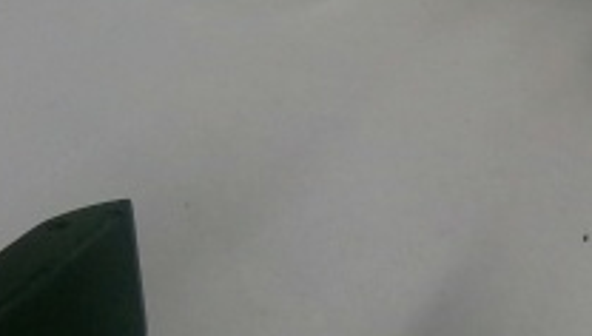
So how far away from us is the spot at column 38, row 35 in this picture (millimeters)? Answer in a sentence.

In camera coordinates, the spot at column 38, row 35 has a depth of 221 mm.

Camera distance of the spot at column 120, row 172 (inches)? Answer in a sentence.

The camera is separated from the spot at column 120, row 172 by 7.5 in.

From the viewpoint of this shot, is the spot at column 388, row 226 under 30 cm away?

yes

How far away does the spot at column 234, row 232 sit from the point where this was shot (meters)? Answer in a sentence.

From the viewpoint of this photo, the spot at column 234, row 232 is 0.183 m away.

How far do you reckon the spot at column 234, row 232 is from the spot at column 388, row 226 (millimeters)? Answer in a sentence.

The straight-line distance between the spot at column 234, row 232 and the spot at column 388, row 226 is 47 mm.

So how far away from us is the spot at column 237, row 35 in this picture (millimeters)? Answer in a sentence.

The spot at column 237, row 35 appears at a camera distance of 235 mm.

